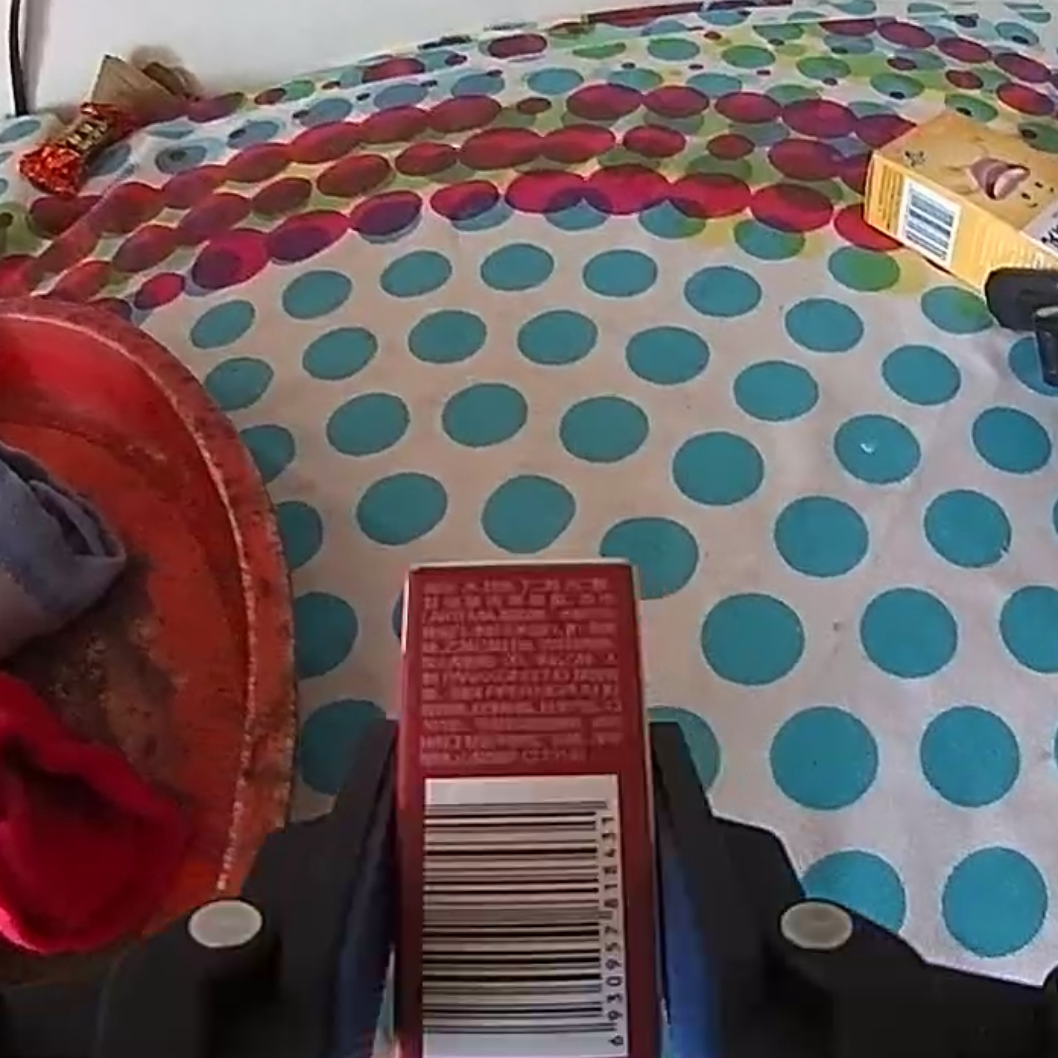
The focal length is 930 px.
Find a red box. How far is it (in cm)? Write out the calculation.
Position in the image: (528, 897)
Opposite edges: (399, 821), (651, 821)
Span in the image = 651 − 399 = 252 px
Real span ≈ 2.8 cm
Distance from the camera = focal length × real span / span in the image = 930 × 2.8 / 252 = 10.3 cm
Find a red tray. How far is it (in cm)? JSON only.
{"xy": [181, 665], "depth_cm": 22.6}
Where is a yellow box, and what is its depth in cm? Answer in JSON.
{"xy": [958, 190], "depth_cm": 26.0}
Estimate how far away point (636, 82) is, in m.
0.375
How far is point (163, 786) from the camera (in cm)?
20.6
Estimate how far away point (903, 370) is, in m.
0.258
